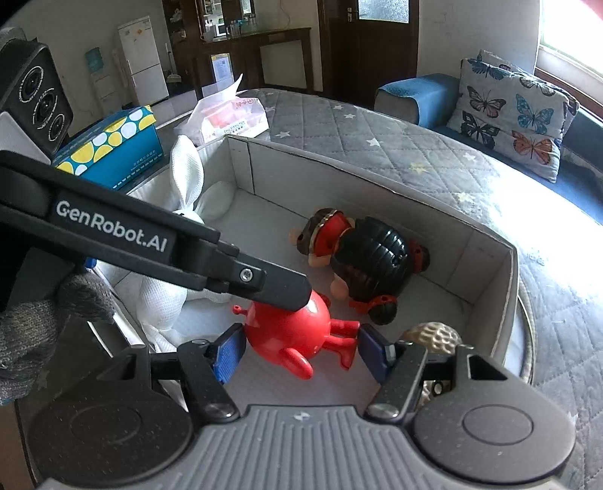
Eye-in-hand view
<question>Estimate the camera's range to point x=412, y=165.</question>
<answer>around 326 millimeters</answer>
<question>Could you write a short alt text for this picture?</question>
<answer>A black robotic gripper hovers over an open white box of small toys in a living space.</answer>
<question>i need the depth for the cardboard box at x=377, y=176</question>
<answer>around 196 millimeters</answer>
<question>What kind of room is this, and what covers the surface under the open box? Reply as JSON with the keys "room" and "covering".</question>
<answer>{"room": "home living area", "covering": "grey quilted fabric with a star pattern"}</answer>
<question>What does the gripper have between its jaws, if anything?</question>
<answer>A round red toy</answer>
